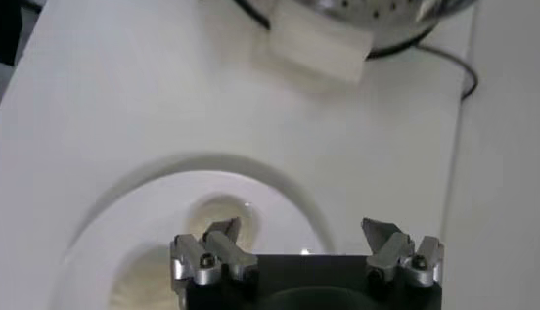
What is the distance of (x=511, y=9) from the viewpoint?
514 millimetres

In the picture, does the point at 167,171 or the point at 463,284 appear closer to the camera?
the point at 167,171

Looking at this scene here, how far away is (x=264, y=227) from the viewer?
1.314 feet

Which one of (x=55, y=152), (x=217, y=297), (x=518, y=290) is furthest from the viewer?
(x=518, y=290)

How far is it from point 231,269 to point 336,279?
0.159 feet

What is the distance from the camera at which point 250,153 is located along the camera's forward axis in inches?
16.13

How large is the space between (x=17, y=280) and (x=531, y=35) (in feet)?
2.629

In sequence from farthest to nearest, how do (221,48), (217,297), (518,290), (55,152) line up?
(518,290) > (221,48) > (55,152) > (217,297)

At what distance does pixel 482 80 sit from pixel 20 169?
0.638 m

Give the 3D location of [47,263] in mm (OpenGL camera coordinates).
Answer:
(-238, -116, -355)

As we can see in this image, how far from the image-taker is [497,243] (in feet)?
1.517

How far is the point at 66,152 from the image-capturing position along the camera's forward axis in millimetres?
371

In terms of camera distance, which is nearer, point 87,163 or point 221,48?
point 87,163

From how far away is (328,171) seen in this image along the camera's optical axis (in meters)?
0.427

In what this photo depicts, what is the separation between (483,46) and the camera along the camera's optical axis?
1.629ft

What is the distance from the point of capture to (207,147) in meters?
0.401

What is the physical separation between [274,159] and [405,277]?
0.912 feet

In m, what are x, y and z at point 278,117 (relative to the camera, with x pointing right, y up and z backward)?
(0.011, 0.049, -0.421)

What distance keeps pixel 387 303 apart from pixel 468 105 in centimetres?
45.7

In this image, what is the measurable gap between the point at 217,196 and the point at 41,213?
188 mm

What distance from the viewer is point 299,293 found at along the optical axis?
0.446ft

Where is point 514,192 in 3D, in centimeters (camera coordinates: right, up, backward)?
(38.1, -5.8, -47.7)

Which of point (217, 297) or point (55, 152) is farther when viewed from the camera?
point (55, 152)
